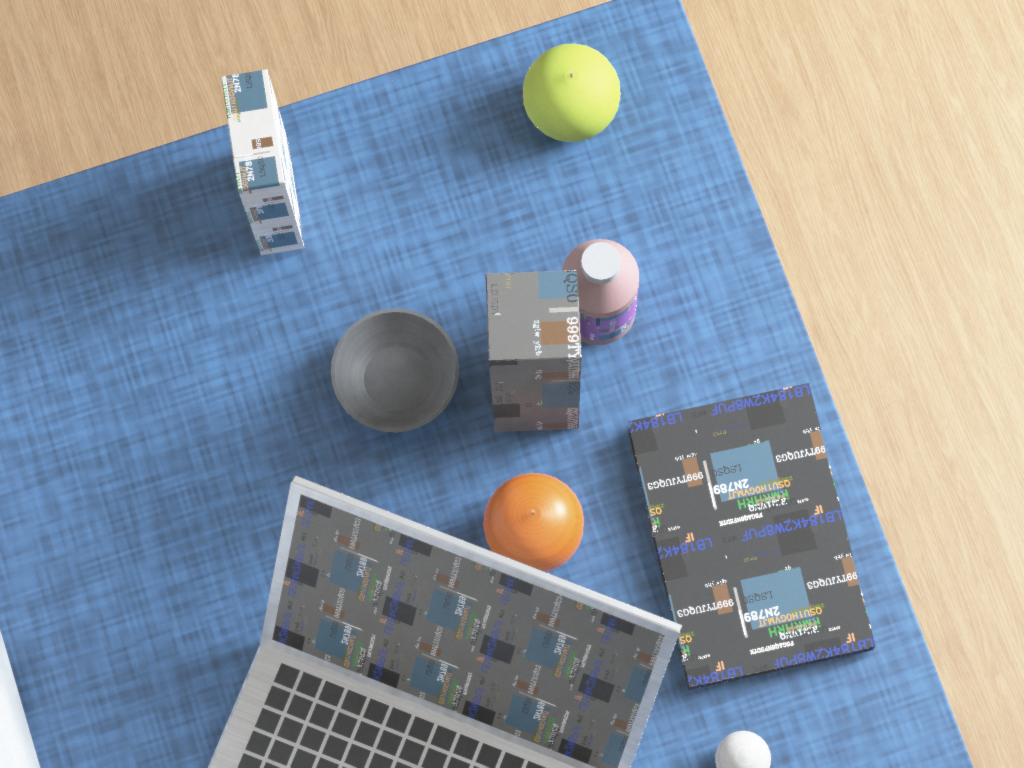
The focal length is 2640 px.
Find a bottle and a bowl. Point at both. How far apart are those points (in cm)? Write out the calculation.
Bottle: pixel (604, 289), depth ≈ 204.9 cm
Bowl: pixel (395, 370), depth ≈ 214.8 cm
Gap in the image plane ≈ 17.8 cm
Depth gap = 214.8 - 204.9 = 9.9 cm
Distance = √(gap in the image plane² + depth gap²) = √(17.8² + 9.9²) = 20.4 cm
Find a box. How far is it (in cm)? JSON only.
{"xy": [262, 162], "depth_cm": 202.2}
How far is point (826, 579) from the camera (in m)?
2.081
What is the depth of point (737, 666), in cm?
206.5
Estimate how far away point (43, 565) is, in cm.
211.5
